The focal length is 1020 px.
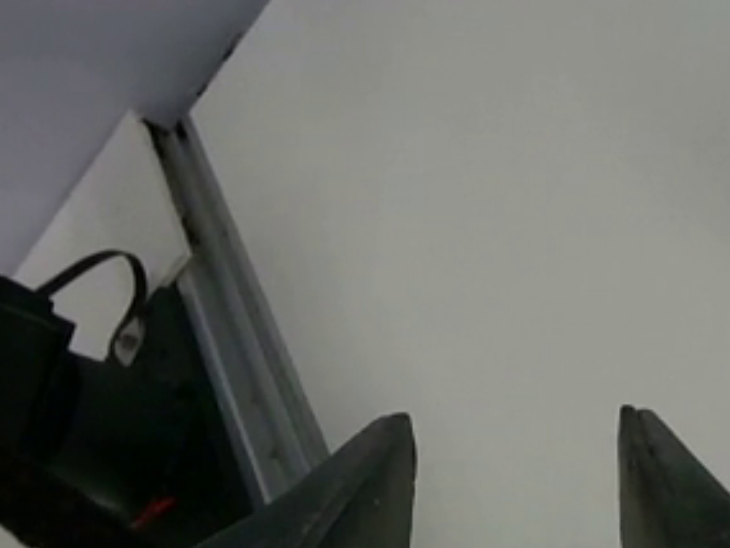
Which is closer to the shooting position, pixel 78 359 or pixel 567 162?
pixel 567 162

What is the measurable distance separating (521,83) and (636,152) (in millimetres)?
79

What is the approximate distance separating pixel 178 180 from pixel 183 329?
137 mm

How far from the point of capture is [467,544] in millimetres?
336

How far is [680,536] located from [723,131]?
0.248 meters

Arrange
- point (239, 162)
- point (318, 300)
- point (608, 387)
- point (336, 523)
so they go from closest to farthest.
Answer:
1. point (336, 523)
2. point (608, 387)
3. point (318, 300)
4. point (239, 162)

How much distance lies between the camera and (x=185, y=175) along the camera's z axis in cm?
63.4

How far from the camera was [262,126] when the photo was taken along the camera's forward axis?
56.6cm

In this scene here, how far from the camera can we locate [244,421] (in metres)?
0.462

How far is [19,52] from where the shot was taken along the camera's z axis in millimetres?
667

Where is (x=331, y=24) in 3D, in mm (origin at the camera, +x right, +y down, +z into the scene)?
(-16, -132, 551)

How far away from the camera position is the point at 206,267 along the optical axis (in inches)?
21.83

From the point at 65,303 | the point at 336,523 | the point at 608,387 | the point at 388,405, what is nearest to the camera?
the point at 336,523

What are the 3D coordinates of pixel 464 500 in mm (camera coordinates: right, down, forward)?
(34, 78, 345)

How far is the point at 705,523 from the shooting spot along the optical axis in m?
0.095

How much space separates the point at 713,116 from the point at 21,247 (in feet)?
1.792

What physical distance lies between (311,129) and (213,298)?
9.9 centimetres

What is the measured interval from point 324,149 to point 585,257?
0.199 m

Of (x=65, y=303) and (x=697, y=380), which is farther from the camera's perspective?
(x=65, y=303)

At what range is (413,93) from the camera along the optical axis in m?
0.464

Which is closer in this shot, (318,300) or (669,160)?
(669,160)

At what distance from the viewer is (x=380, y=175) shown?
18.17 inches

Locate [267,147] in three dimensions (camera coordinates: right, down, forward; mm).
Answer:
(-50, -67, 556)
